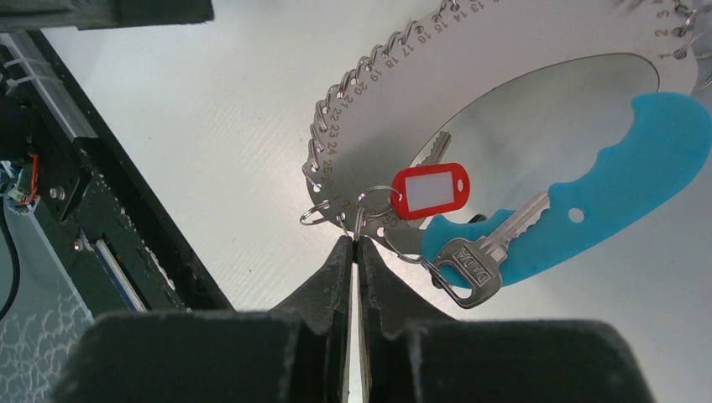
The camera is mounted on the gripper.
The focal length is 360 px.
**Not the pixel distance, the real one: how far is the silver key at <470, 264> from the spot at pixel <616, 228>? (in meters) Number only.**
0.053

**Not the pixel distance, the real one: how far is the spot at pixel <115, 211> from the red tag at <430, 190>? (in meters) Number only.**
0.309

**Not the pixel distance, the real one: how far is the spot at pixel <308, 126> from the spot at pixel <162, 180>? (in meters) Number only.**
0.149

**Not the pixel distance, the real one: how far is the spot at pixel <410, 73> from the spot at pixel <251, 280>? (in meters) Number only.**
0.183

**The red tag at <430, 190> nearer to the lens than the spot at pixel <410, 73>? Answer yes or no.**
yes

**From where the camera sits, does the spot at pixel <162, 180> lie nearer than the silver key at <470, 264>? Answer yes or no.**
no

